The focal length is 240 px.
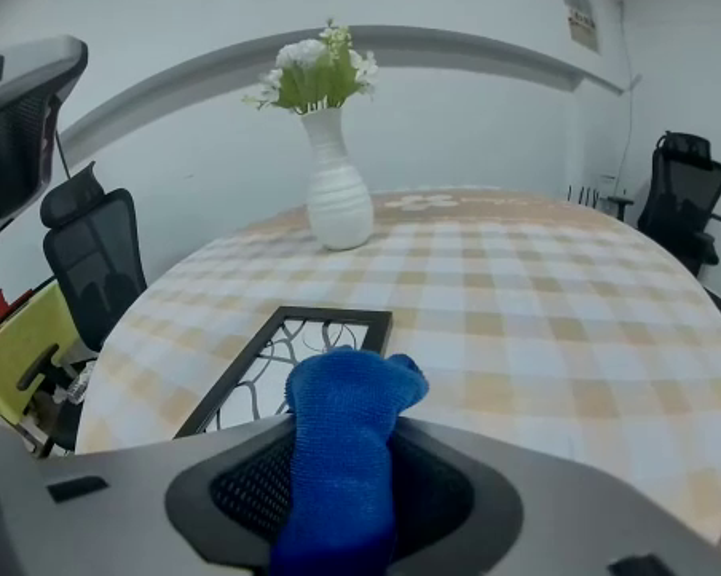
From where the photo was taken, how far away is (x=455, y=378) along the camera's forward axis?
0.484 ft

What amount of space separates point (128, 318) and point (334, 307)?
0.366 metres

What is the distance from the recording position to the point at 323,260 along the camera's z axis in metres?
0.350

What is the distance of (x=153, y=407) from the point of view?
0.492 ft

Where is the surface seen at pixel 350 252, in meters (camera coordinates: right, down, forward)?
(-0.016, -0.053, 0.359)

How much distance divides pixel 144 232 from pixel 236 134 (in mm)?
762

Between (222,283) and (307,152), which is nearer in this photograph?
(222,283)

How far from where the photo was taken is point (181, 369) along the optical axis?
18.8 centimetres

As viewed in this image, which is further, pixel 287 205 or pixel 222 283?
pixel 287 205

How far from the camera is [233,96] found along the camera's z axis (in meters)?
0.915

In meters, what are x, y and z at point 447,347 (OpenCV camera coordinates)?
(0.066, 0.044, 0.173)

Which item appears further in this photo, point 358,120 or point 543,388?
point 358,120

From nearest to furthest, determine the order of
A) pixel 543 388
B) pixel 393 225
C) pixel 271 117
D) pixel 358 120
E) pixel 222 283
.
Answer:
pixel 543 388
pixel 222 283
pixel 393 225
pixel 271 117
pixel 358 120

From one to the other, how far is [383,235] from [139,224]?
1467 mm

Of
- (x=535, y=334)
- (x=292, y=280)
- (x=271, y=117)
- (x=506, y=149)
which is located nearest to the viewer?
(x=535, y=334)

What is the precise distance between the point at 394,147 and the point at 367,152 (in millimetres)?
154

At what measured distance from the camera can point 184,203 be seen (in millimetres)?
1083

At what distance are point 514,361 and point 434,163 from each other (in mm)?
1411

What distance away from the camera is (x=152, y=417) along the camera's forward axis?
0.465 ft

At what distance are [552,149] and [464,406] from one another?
2.119 metres

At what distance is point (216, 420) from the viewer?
0.134m

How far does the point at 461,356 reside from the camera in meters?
0.163

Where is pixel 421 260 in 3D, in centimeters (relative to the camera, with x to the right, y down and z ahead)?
(7.8, -3.5, 30.2)
